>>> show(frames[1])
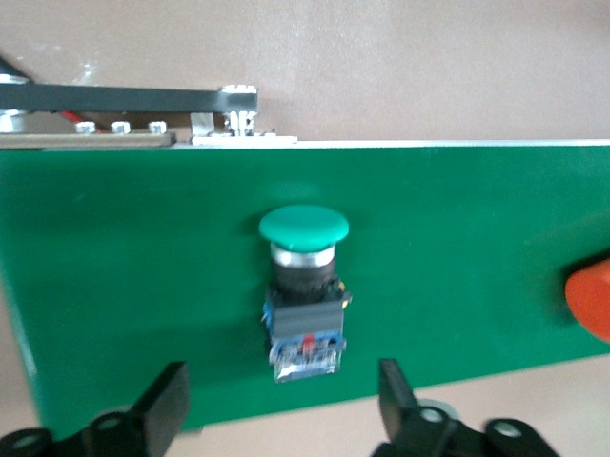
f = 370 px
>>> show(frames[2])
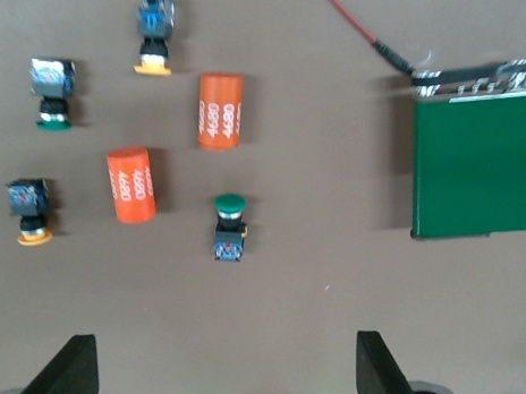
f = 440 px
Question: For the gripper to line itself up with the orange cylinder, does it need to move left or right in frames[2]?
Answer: Left.

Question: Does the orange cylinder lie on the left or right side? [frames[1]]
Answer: Right.

